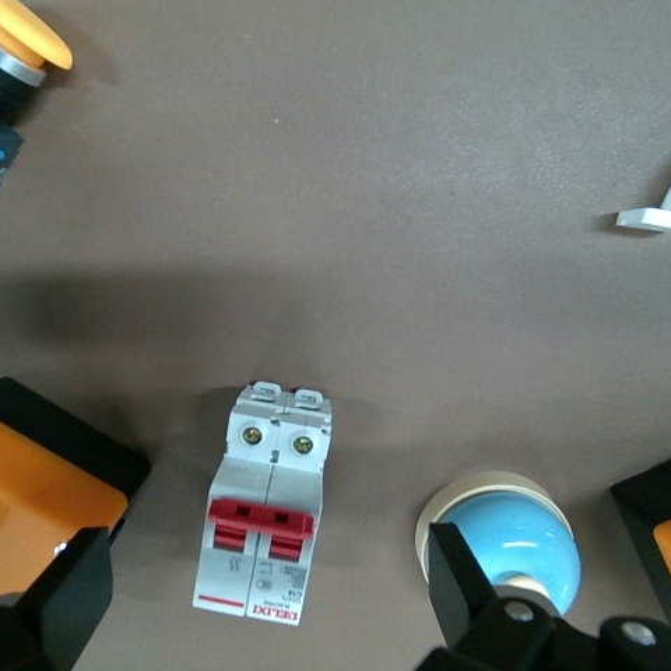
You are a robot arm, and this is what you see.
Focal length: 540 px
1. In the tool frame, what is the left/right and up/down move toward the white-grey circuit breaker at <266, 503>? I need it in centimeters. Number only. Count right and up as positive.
-0.1, 0.7
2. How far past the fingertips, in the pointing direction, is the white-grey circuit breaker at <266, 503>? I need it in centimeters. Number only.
0.5
